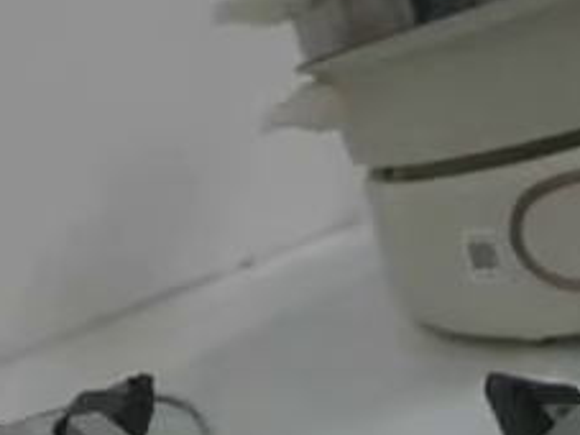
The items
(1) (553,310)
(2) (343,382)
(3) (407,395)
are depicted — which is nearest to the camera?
(1) (553,310)

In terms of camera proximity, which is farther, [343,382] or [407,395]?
[343,382]

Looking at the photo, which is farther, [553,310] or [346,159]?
[346,159]

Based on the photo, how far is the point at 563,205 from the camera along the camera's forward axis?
1.122 feet

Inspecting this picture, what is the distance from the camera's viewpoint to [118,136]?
750mm

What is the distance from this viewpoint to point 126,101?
2.442 ft

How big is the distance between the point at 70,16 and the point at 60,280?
238mm

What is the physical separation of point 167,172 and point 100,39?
131 millimetres

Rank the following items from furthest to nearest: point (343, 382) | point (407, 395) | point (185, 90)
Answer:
1. point (185, 90)
2. point (343, 382)
3. point (407, 395)

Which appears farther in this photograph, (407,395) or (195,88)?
(195,88)

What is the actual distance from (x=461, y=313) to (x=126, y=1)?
1.508 feet

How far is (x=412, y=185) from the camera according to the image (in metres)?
0.395

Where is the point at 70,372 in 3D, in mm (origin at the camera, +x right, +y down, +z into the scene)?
(-171, 120, 654)

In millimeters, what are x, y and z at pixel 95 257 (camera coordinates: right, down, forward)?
(-179, 36, 771)

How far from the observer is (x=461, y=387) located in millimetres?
383

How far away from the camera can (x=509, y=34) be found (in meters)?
0.328

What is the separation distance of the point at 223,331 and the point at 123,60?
0.897ft

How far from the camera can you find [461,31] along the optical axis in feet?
1.090

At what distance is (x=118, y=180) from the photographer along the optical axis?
0.759 m

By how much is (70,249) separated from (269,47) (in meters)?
0.258

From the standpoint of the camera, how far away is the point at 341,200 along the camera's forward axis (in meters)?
0.778

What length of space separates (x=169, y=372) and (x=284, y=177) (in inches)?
10.28

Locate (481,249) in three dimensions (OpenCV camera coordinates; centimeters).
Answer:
(8.4, 1.4, 37.2)
